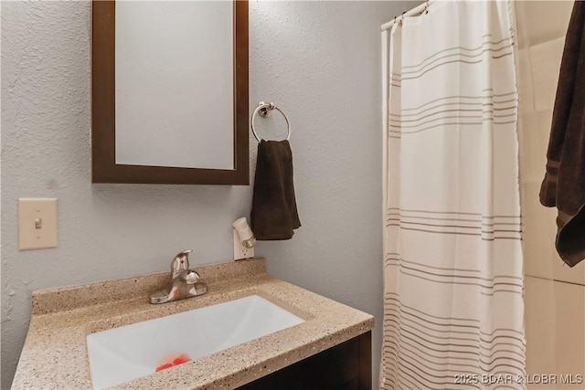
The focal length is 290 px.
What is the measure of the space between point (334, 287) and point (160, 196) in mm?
757

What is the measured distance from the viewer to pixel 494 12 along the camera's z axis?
100 centimetres

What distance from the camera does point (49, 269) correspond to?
2.25ft

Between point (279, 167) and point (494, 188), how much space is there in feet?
2.36

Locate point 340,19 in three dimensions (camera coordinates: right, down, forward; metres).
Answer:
(0.20, -0.74, 1.24)

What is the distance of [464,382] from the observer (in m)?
1.03

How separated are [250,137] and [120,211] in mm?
445

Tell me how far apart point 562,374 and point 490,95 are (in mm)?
1050

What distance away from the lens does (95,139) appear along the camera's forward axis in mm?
685

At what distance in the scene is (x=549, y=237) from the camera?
1125mm

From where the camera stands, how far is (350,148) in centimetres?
127

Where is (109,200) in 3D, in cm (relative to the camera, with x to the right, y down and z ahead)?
(-47, 1, 75)

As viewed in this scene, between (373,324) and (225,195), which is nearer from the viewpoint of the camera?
(373,324)

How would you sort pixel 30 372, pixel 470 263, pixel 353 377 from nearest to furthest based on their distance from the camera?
1. pixel 30 372
2. pixel 353 377
3. pixel 470 263

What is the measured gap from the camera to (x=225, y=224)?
3.04 ft

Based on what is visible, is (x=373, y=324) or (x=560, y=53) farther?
(x=560, y=53)

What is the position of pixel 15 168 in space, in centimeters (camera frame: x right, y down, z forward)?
(-61, -6, 65)

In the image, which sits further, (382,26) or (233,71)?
(382,26)

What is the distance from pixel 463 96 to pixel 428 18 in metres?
0.36

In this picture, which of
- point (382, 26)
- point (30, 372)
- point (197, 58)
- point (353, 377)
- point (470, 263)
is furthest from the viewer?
point (382, 26)

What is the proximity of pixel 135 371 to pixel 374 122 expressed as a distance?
4.11 ft

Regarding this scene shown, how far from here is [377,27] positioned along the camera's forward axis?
137cm

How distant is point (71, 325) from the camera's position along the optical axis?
2.08ft
